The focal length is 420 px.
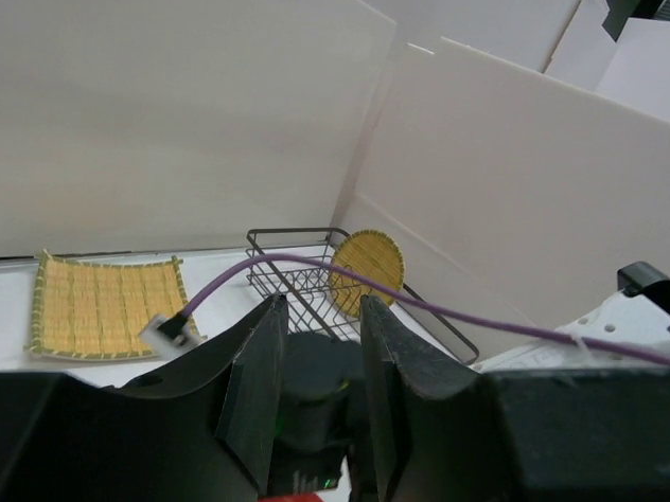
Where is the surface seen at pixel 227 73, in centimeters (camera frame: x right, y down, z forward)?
(-18.5, -30.6, 71.5)

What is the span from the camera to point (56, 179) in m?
0.629

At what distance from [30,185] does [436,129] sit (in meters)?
0.745

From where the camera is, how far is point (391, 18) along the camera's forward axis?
0.888 m

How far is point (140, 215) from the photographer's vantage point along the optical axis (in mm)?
750

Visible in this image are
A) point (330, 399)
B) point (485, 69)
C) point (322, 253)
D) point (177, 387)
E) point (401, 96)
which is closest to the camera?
point (177, 387)

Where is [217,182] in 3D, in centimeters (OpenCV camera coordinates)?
(-23.1, -13.5, 82.0)

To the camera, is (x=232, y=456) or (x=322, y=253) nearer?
(x=232, y=456)

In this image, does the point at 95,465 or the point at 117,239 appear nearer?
the point at 95,465

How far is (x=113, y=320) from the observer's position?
23.53 inches

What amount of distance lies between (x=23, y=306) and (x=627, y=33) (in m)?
2.016

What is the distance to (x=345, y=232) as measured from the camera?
1.119 metres

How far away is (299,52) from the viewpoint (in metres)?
0.783

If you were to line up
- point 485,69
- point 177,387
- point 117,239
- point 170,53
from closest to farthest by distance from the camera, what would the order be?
point 177,387 → point 170,53 → point 117,239 → point 485,69

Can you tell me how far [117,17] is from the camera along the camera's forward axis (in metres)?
0.570

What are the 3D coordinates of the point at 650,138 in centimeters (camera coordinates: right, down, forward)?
(48.8, -17.5, 63.3)

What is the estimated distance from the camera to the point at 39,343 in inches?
19.88

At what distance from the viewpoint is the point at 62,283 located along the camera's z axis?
0.614 meters

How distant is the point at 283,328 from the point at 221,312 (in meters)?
0.598

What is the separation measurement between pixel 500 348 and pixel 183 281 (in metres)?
0.630

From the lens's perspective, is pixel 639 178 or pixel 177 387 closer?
pixel 177 387

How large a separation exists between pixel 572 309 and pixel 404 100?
0.563 metres

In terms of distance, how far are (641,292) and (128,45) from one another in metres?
0.684
